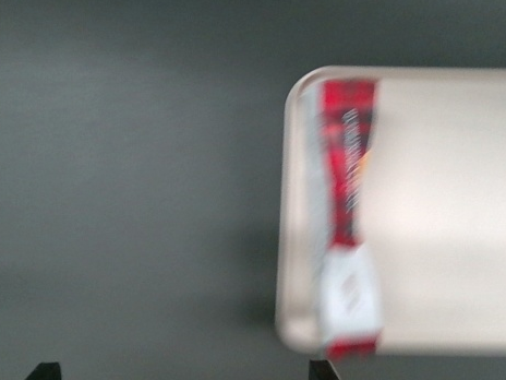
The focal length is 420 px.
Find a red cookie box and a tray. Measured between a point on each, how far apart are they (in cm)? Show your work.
Red cookie box: at (348, 217), depth ≈ 34.4 cm
Tray: at (472, 200), depth ≈ 37.6 cm
Offset across the image ≈ 12.3 cm
Depth offset = 37.6 - 34.4 = 3.2 cm
Straight-line distance = √(offset across the image² + depth offset²) = √(12.3² + 3.2²) = 12.7 cm
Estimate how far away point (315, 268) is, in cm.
37.6
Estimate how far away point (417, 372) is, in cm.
40.5
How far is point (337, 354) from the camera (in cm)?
35.3
